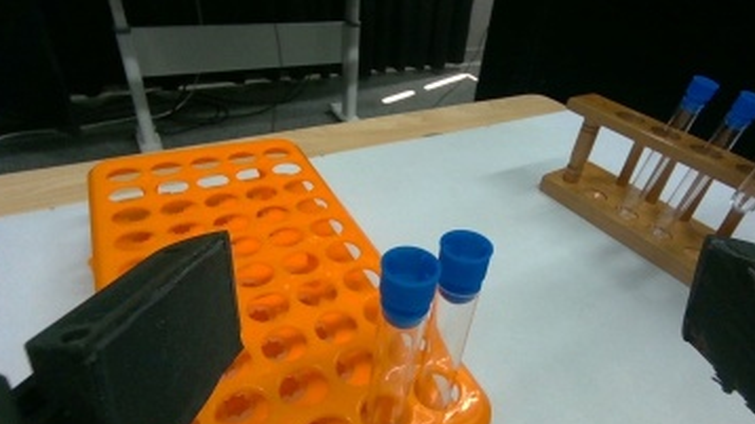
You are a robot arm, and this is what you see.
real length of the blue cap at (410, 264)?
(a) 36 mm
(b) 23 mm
b
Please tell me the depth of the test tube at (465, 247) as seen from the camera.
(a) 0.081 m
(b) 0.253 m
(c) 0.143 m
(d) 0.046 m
c
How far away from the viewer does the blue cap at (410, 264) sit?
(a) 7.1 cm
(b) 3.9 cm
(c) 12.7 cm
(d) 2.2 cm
c
